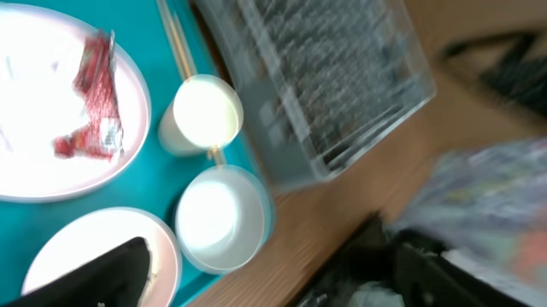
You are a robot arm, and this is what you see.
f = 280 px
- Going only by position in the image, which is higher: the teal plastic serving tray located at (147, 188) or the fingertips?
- The teal plastic serving tray located at (147, 188)
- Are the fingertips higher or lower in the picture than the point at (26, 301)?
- Higher
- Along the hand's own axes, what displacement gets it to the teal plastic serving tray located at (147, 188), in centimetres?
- 14.6 centimetres left, 10.3 centimetres down and 19.8 centimetres forward
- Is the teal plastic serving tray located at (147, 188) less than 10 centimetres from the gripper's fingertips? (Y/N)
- N
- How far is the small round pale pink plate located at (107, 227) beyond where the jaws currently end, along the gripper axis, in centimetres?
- Approximately 13.6 centimetres
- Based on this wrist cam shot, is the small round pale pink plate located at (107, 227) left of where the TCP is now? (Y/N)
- Y
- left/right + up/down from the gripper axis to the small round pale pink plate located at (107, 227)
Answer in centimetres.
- 16.1 centimetres left and 10.8 centimetres down
